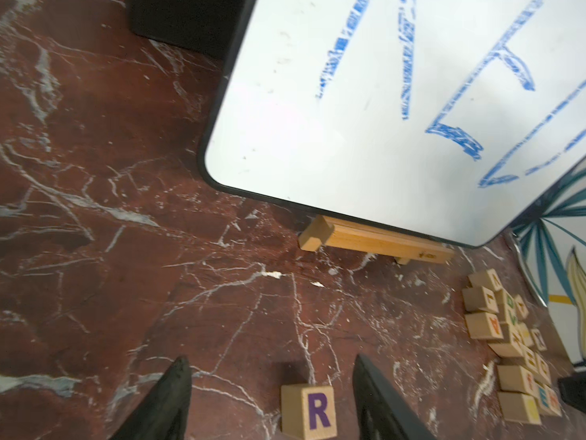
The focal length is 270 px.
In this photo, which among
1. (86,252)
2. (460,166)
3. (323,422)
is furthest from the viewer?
(460,166)

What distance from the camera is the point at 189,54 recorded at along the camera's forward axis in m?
0.286

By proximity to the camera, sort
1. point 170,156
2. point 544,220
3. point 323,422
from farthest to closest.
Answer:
point 544,220 → point 170,156 → point 323,422

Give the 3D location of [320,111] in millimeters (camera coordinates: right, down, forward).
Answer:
(17, -68, 179)

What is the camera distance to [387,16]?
6.15 inches

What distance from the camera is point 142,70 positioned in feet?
0.796

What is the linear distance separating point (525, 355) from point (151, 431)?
1.731 ft

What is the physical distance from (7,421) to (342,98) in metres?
0.252

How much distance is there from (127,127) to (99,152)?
0.108 ft

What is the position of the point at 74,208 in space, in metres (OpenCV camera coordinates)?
(-0.152, -0.007, 0.172)

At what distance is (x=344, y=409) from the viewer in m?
0.243

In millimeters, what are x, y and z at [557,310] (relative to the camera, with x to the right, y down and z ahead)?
(600, 191, 667)

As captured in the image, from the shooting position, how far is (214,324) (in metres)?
0.202

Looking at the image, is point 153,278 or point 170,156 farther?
point 170,156

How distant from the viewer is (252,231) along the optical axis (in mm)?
252

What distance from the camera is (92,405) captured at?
0.146m

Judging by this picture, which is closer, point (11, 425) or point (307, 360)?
point (11, 425)

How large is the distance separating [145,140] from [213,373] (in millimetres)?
184

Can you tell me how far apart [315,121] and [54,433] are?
226 mm

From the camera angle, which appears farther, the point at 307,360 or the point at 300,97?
the point at 307,360

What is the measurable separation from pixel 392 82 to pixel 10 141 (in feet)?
0.857

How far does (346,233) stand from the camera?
23.8cm

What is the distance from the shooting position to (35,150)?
170mm
